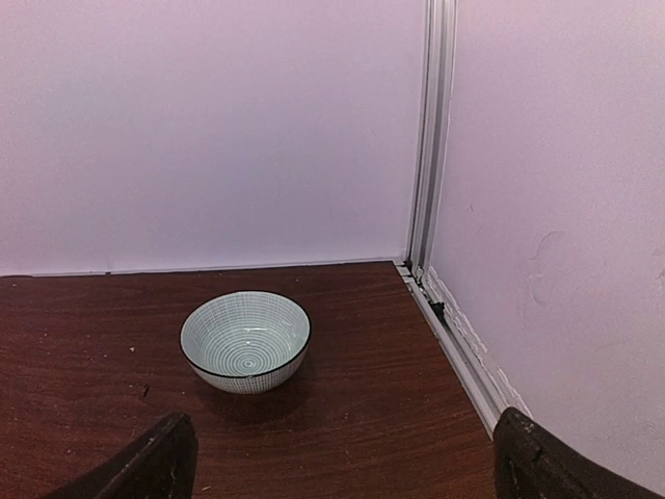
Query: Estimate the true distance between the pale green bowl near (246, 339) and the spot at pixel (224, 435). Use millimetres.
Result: 93 mm
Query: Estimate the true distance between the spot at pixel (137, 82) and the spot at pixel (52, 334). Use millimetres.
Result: 334 mm
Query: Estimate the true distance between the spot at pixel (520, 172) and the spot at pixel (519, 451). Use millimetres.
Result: 291 mm
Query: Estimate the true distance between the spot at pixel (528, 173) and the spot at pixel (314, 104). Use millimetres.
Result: 273 mm
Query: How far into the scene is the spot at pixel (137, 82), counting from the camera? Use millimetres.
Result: 373 mm
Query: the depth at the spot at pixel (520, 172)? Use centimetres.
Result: 30.4 cm
